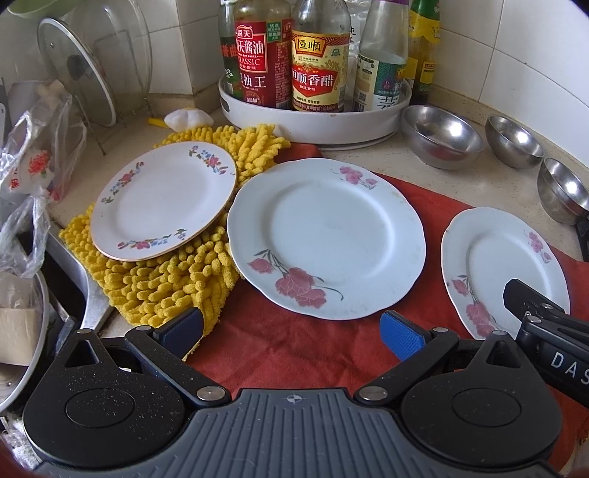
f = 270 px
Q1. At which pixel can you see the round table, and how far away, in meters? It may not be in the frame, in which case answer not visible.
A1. not visible

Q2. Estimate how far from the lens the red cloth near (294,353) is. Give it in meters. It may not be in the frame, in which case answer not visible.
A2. 0.186

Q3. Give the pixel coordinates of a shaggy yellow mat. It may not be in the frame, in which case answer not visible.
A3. (166,282)

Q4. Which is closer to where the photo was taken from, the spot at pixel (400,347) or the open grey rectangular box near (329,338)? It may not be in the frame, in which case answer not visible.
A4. not visible

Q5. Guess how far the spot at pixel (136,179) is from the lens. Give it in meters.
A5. 0.284

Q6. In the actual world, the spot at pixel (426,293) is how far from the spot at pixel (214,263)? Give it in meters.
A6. 0.177

